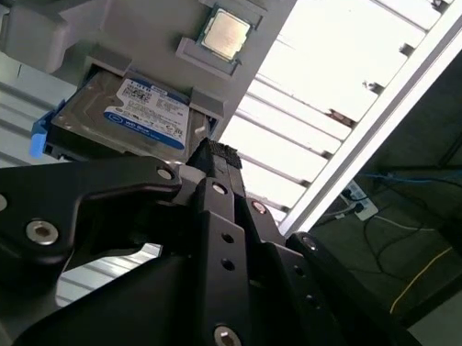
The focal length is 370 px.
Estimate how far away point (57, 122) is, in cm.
21.1
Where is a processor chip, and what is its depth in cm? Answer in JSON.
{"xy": [224, 35], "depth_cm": 30.6}
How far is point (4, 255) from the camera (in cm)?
6.8
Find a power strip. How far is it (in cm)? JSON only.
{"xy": [369, 211], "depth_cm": 138.8}
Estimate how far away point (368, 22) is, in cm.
31.6
